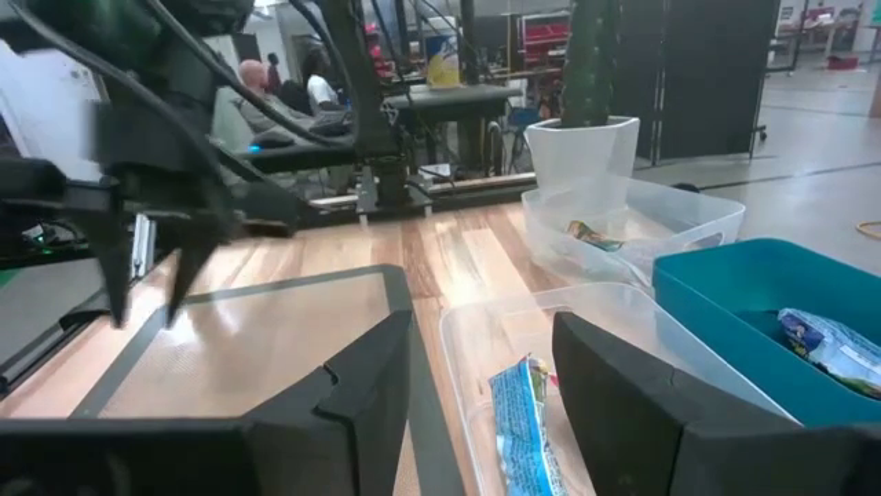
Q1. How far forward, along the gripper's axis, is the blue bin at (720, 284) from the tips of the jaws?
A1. 0.263 meters or so.

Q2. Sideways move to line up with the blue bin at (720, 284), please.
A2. 0.234 meters to the right, approximately.

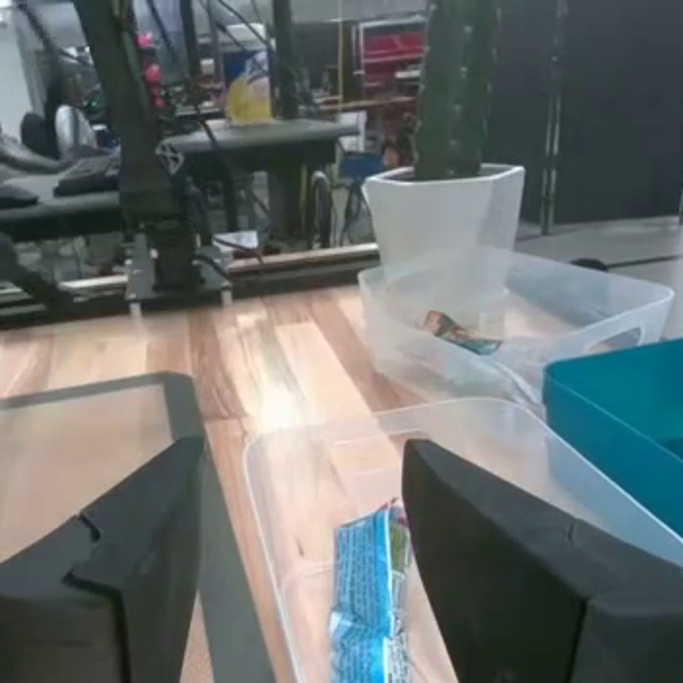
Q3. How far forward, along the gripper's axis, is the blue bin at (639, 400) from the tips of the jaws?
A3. 0.263 meters or so.

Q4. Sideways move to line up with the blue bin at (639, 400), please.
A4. 0.234 meters to the right, approximately.

